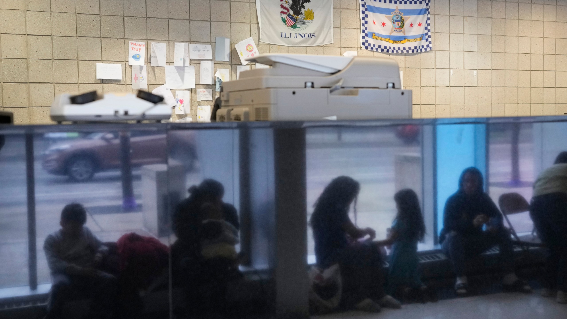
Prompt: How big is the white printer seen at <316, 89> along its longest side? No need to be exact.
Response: close to 0.6 m

